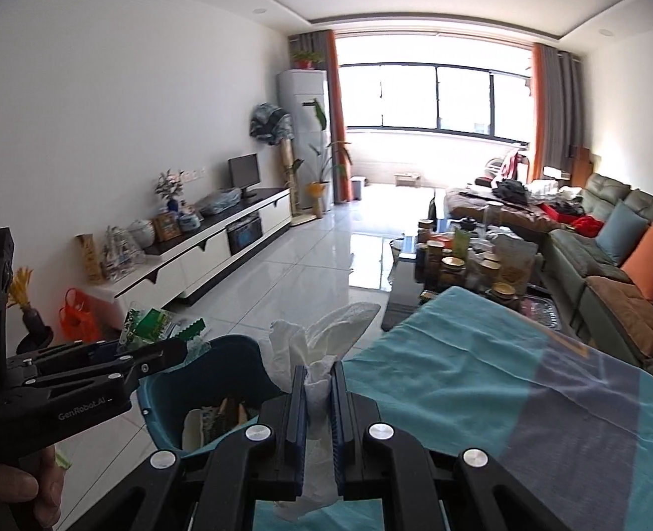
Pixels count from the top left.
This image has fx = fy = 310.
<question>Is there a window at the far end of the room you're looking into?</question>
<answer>Yes, there is.</answer>
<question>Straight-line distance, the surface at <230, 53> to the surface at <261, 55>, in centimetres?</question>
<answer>approximately 60 centimeters</answer>
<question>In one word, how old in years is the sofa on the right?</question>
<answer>Unknown</answer>
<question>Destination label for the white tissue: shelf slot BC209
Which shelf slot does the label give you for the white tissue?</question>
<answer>Slot BC209</answer>
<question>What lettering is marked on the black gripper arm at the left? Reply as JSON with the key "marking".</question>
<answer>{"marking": "GenRobot"}</answer>
